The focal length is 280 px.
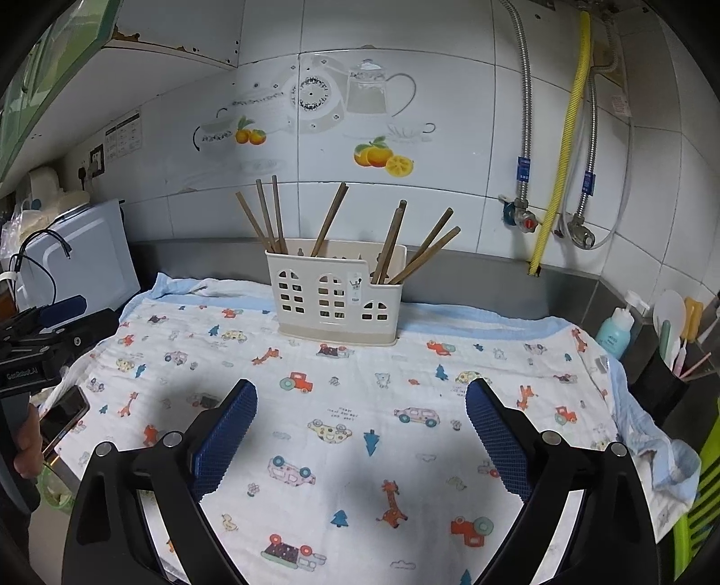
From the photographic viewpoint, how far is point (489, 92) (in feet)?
1.042

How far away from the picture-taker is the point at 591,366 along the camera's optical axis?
0.343 meters

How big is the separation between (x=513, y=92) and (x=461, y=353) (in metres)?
0.456

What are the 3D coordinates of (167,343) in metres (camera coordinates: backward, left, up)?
(-0.400, 0.336, -0.065)

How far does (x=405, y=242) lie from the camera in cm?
48.7

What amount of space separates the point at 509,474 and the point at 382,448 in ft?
0.763

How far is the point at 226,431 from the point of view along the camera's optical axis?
0.081 metres

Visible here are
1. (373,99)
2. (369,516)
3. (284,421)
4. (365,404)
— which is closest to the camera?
(369,516)

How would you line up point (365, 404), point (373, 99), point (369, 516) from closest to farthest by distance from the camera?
point (369, 516)
point (365, 404)
point (373, 99)

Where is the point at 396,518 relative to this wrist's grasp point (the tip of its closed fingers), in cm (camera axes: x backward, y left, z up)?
(-7.8, -3.4, -16.6)

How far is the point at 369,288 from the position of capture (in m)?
0.373

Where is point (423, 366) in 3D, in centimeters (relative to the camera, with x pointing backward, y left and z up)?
(-38.7, -9.2, -8.8)

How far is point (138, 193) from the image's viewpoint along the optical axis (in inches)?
18.91

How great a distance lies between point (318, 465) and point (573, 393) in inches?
15.06

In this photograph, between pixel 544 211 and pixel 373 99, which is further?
pixel 544 211

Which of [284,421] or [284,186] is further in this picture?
[284,186]

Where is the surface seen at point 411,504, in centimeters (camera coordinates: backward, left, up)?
(-21.9, -5.2, -19.5)

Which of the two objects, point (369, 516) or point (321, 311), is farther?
point (321, 311)

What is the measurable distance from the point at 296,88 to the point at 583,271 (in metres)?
0.665

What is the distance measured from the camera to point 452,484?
0.768 feet

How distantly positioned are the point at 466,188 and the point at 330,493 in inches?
18.93

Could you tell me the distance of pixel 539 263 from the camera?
458mm

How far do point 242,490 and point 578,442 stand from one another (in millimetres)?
414

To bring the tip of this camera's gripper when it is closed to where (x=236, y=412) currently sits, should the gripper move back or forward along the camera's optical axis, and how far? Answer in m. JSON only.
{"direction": "back", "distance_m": 0.039}

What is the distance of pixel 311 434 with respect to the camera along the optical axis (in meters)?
0.289

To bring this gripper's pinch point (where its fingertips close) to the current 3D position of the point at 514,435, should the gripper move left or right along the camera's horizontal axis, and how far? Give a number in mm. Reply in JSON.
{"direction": "right", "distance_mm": 48}

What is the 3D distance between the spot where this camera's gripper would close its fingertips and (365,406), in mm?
217
